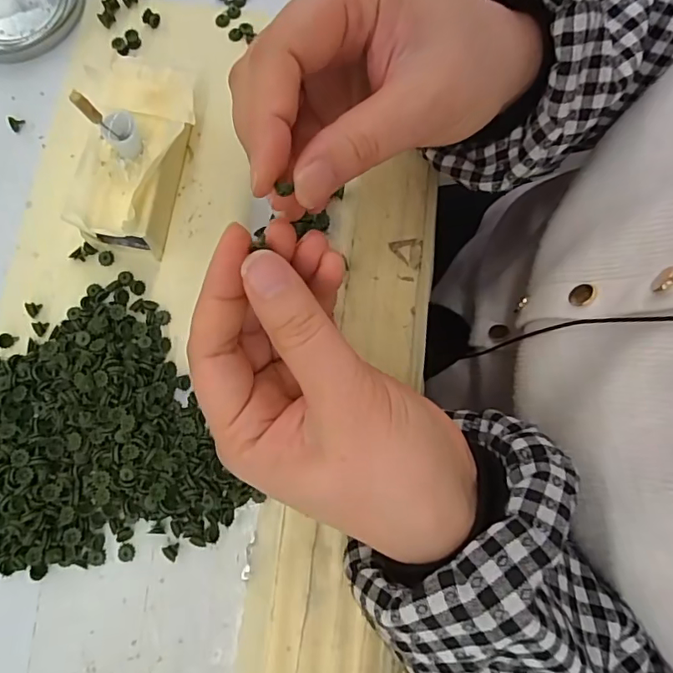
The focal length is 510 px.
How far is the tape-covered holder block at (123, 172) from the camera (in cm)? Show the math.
Endpoints: (130, 61), (130, 248)
Real span: about 8.7 cm
Span in pixels = 248 - 61 = 187 px
Distance from the camera = focal length * real span / span in pixels = 510 * 8.7 / 187 = 23.7 cm
